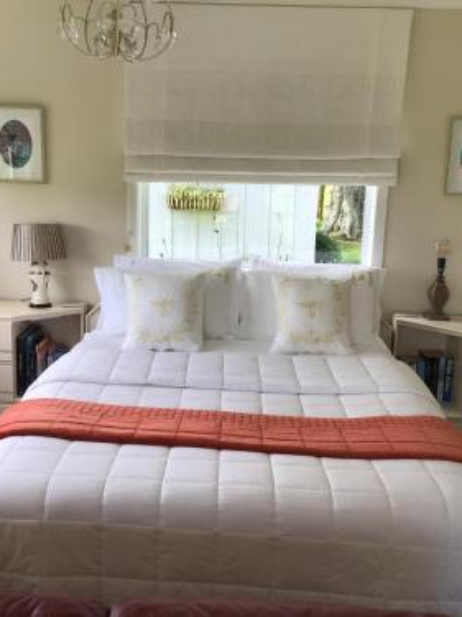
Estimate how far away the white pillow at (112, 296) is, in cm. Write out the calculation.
Endpoints: (109, 266), (112, 334)
Actual size ≈ 33.8 cm
Size in pixels = √((112 − 109)² + (334 − 266)²) = 68 px
Focal length ≈ 720 px
Distance = focal length × actual size / size in pixels = 720 × 33.8 / 68 = 357.9 cm
